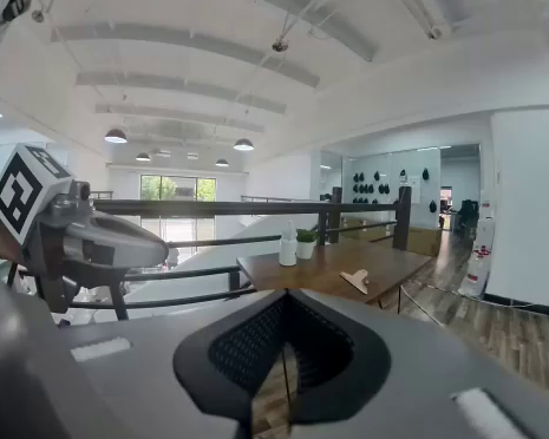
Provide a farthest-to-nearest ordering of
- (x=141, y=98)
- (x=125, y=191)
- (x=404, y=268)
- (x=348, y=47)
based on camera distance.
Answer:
(x=125, y=191)
(x=141, y=98)
(x=348, y=47)
(x=404, y=268)

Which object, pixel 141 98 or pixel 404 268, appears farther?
pixel 141 98

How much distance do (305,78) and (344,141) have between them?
171.2 centimetres

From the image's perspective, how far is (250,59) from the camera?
2545 millimetres

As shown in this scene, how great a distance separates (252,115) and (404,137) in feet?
13.676

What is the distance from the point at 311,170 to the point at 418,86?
9.411ft

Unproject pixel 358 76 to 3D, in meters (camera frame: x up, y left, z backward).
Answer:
(2.613, -1.511, -2.447)

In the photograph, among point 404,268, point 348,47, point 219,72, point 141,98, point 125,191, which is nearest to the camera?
point 404,268

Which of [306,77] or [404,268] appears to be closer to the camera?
[404,268]

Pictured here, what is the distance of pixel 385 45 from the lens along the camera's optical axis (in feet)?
5.581

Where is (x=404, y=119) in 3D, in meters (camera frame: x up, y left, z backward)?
(1.367, -1.807, -1.885)

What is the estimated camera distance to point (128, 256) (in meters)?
0.147

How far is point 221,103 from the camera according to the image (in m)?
4.085

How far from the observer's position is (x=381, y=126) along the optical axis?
2.222 m

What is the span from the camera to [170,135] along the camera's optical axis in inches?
197.80

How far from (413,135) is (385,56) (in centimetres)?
201.6

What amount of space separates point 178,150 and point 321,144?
15.642 ft

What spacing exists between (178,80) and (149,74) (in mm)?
715

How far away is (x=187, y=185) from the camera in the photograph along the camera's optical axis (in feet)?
18.643

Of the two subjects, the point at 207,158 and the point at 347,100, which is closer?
the point at 347,100

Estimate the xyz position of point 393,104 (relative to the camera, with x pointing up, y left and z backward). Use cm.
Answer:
(168.5, -175.9, -198.4)

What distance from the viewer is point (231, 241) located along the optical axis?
107.4cm

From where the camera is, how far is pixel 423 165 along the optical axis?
3140 mm
